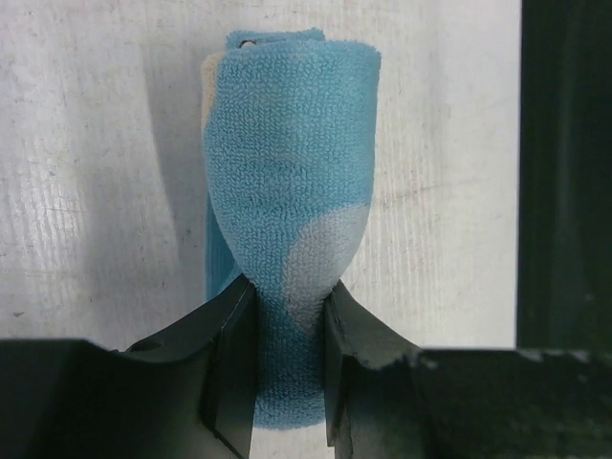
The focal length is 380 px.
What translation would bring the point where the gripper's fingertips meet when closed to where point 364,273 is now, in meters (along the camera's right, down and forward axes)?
(0.036, 0.004, 0.045)

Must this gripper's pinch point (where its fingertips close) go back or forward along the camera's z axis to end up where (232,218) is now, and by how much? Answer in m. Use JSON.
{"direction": "back", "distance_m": 0.035}

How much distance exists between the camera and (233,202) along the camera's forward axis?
0.112m

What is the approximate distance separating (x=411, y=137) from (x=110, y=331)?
0.553 feet

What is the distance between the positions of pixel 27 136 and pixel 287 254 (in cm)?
10.0

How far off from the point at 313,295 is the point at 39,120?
112mm

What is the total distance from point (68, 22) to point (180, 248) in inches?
3.51

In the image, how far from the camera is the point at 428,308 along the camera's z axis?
217mm

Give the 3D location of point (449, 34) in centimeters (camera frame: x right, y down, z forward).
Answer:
(8.0, -10.9, 20.4)

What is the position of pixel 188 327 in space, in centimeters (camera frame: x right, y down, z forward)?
(-2.6, 2.1, 8.6)

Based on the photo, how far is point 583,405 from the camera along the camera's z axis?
0.030 m

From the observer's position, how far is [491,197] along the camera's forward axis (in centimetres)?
23.0

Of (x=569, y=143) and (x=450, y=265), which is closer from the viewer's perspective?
(x=450, y=265)

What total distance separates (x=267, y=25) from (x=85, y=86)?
0.254 ft

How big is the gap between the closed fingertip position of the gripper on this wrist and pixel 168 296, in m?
0.052

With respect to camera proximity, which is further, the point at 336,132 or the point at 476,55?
the point at 476,55

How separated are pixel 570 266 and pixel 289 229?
25.9 cm

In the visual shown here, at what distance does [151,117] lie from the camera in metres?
0.145

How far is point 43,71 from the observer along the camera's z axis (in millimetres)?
128

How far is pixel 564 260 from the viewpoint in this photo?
269 millimetres

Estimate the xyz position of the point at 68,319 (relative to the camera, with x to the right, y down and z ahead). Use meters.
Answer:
(-0.088, 0.032, 0.139)

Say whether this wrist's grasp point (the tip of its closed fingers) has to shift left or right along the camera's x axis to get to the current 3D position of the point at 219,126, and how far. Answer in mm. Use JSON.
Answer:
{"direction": "left", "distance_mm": 19}

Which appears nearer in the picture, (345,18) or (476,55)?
(345,18)

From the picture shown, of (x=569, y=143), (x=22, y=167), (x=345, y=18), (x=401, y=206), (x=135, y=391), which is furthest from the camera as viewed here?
(x=569, y=143)

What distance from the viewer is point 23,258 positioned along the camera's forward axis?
0.131 m

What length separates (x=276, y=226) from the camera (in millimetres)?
111

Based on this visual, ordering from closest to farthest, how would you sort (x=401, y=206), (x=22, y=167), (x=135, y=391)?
(x=135, y=391) → (x=22, y=167) → (x=401, y=206)
